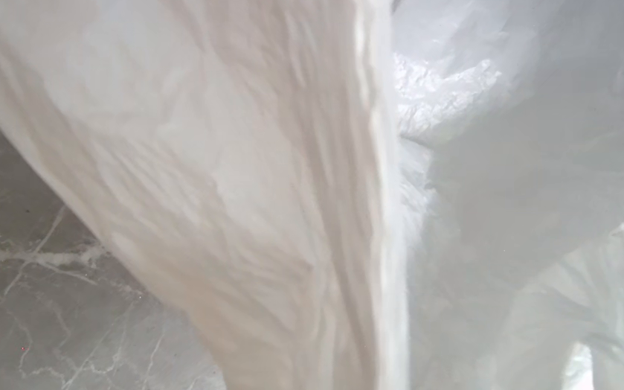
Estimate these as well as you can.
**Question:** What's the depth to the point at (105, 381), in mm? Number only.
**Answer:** 246

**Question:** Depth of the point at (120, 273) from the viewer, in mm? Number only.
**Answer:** 247

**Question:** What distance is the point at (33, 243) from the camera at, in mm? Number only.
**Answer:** 242

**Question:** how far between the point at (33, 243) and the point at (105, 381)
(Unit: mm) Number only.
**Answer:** 70

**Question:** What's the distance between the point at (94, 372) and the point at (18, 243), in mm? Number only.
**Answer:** 67

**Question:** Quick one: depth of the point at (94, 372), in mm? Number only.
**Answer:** 246

